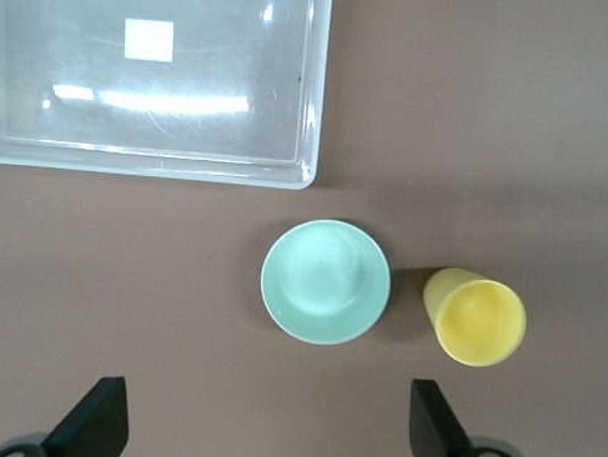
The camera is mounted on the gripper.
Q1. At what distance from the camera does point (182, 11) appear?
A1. 17.4 inches

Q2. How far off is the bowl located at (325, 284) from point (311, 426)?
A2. 6.2 inches

